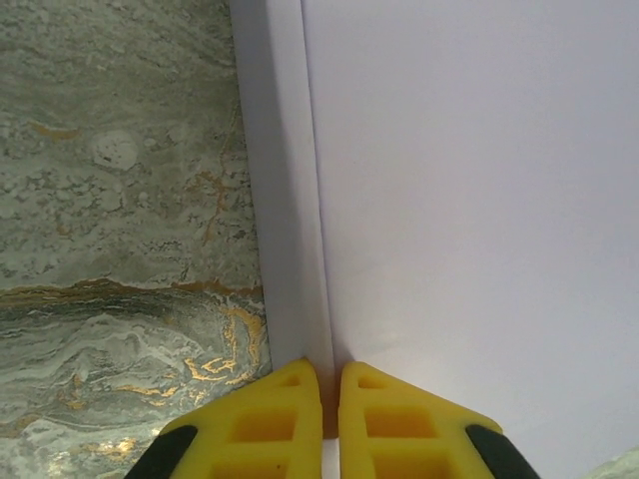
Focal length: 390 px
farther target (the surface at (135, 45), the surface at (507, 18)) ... surface at (507, 18)
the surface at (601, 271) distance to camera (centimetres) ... 17
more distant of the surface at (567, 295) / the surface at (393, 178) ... surface at (567, 295)
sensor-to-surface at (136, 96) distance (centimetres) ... 10
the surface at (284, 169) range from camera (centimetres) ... 9
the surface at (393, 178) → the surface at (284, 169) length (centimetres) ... 4
